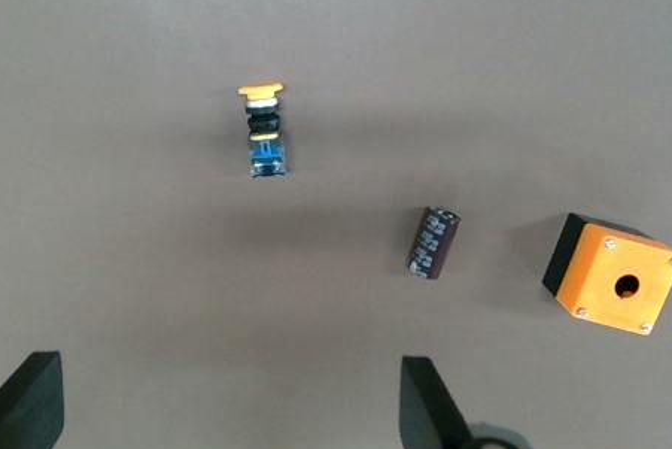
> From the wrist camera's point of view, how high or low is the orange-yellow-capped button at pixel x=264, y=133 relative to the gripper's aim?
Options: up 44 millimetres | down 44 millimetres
up 44 millimetres
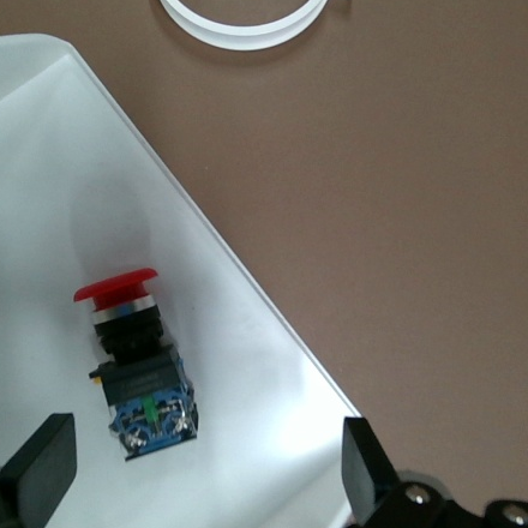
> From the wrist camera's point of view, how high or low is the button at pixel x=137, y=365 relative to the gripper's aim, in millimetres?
Up 10 millimetres.
